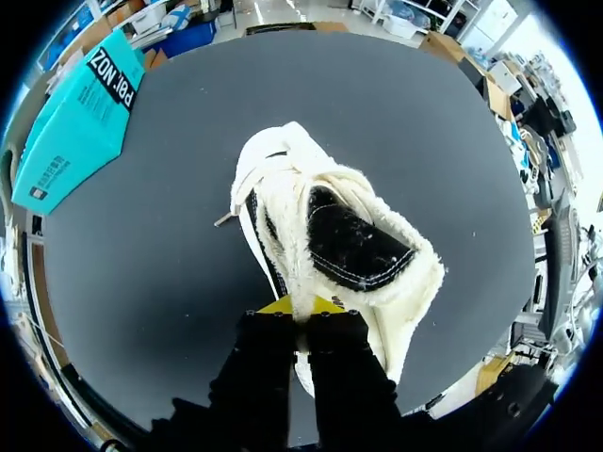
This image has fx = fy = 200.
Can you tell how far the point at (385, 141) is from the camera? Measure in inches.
8.7

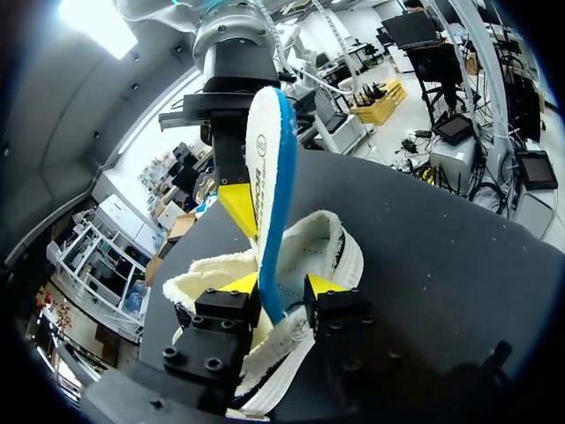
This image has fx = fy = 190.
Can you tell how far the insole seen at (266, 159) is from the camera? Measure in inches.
3.3

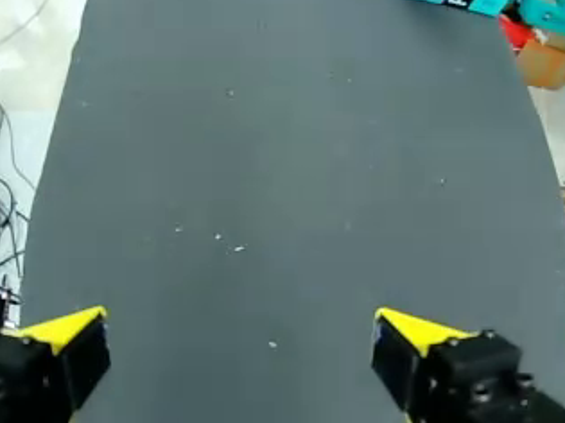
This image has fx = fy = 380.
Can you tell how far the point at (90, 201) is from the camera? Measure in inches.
13.5

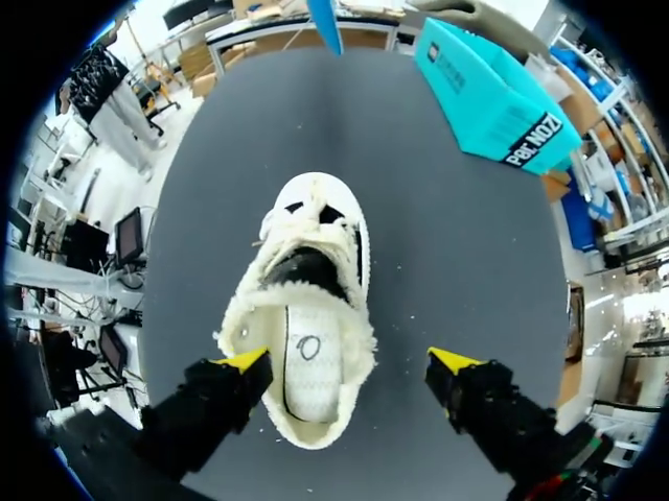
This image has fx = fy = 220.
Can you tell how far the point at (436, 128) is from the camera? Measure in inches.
11.3

